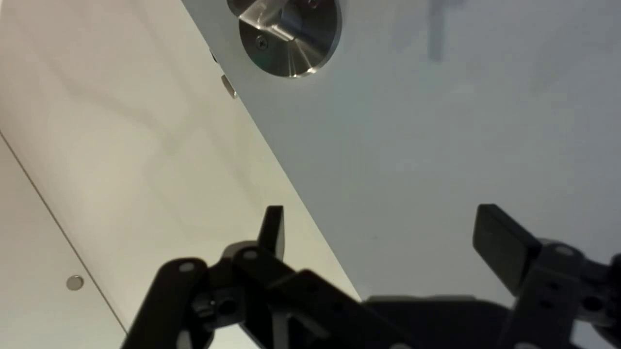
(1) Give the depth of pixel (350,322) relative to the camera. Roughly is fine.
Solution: 0.08 metres
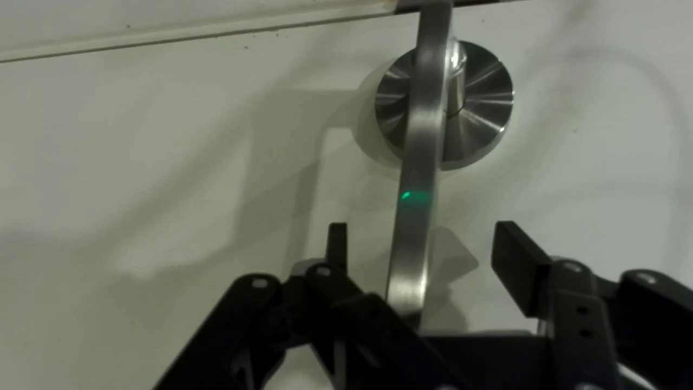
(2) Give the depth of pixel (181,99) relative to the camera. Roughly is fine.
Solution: 0.26 metres
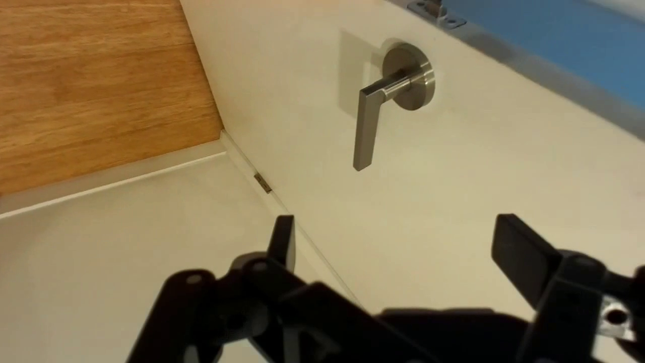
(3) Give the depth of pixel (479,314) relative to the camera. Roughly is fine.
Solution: 0.10 metres
